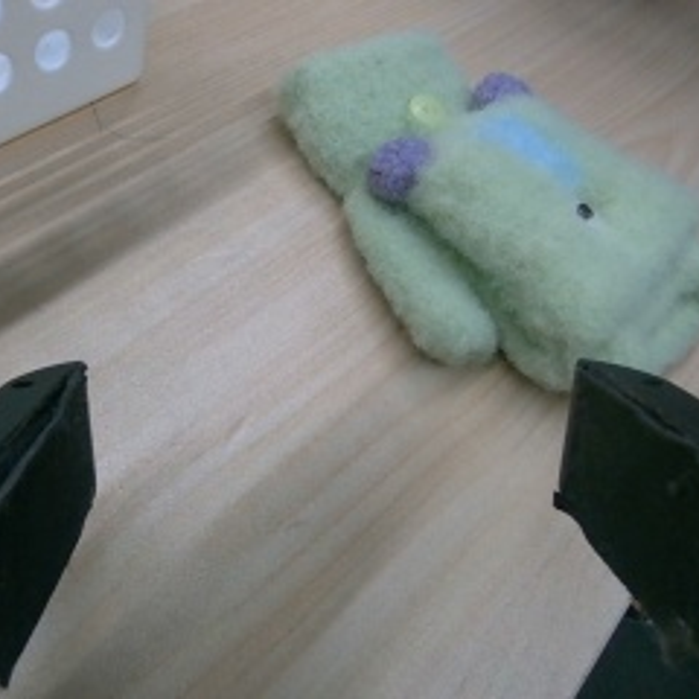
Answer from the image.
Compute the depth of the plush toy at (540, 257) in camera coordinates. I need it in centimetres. Roughly 13.1 centimetres.
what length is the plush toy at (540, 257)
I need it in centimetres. I make the plush toy at (540, 257) about 11.6 centimetres.
